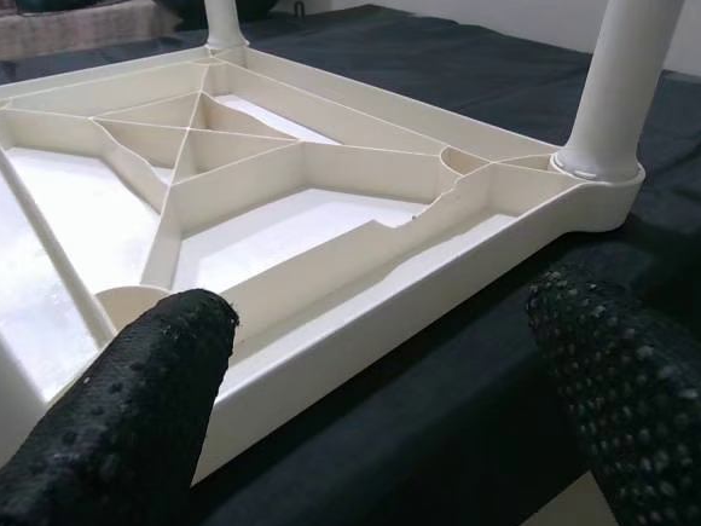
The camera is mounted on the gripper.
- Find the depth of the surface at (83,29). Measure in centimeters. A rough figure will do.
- Roughly 100cm
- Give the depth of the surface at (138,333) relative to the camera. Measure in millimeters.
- Roughly 74mm
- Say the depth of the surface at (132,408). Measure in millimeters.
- Roughly 61mm
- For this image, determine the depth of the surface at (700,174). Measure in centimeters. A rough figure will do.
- Roughly 35cm
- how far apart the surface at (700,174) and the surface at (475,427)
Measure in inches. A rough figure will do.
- Roughly 11in
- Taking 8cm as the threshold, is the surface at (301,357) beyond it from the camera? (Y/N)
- Y
